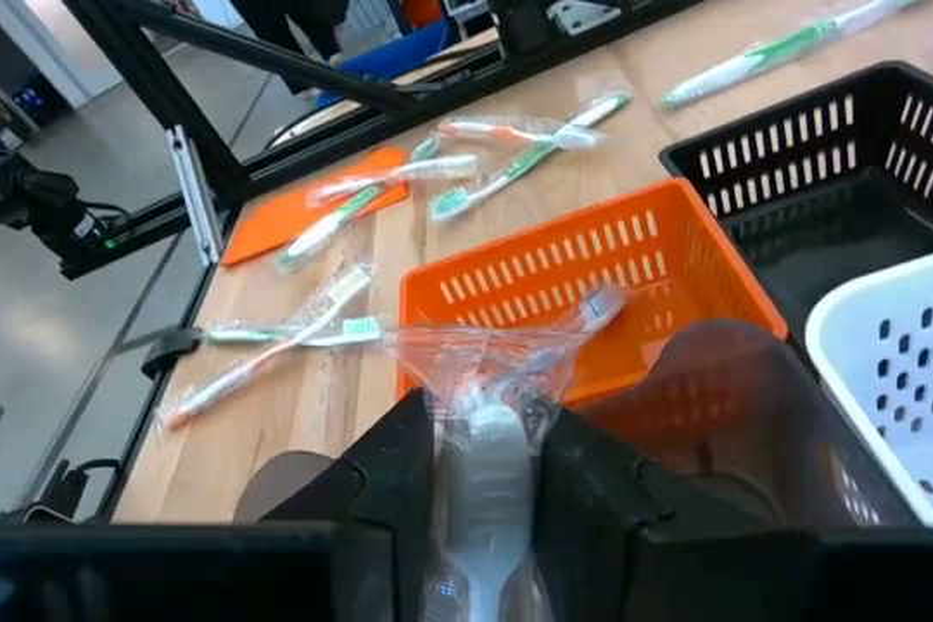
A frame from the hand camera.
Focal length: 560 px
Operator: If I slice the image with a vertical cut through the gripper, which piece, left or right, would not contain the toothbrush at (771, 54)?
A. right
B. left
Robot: B
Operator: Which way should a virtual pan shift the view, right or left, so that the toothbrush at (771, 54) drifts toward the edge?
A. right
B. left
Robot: B
